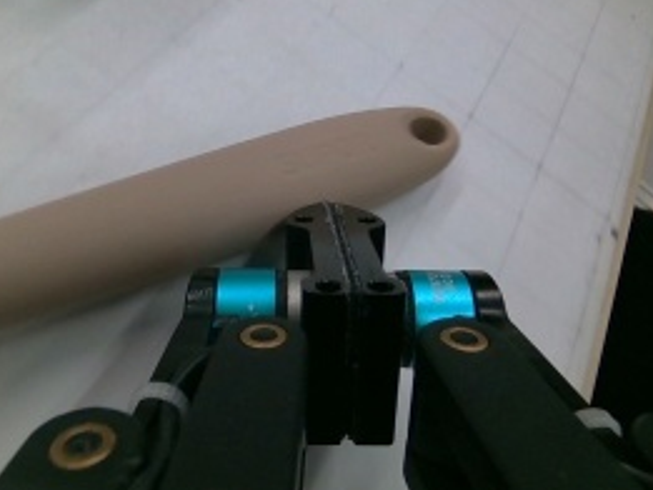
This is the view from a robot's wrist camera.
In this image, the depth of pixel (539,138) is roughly 16.3 centimeters.
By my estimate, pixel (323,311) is 7.3 centimeters from the camera.
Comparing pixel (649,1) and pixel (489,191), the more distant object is pixel (649,1).
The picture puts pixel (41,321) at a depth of 9.1 centimeters.
